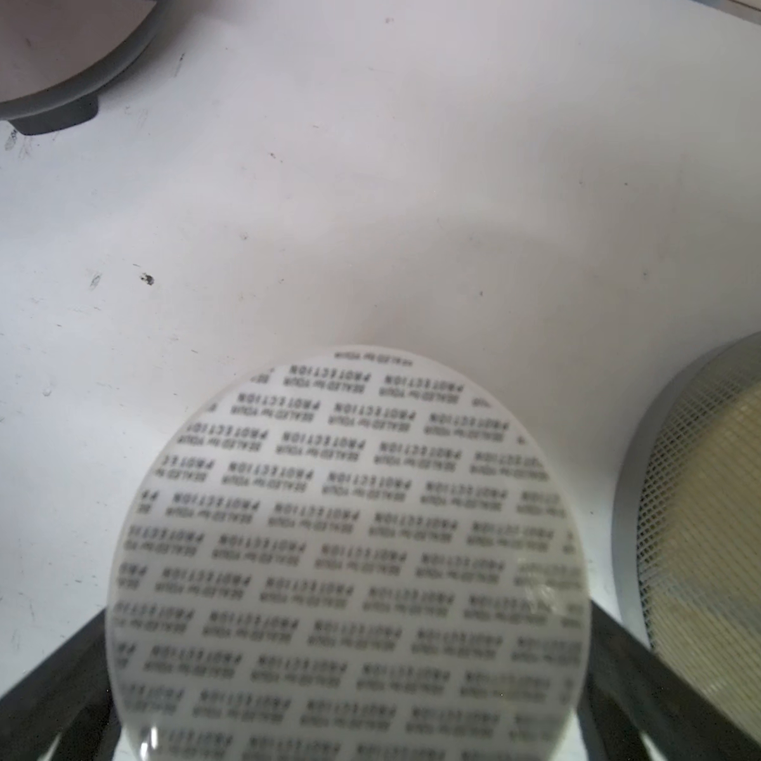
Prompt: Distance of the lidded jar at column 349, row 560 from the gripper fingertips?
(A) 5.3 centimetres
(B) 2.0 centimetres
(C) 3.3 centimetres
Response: (C) 3.3 centimetres

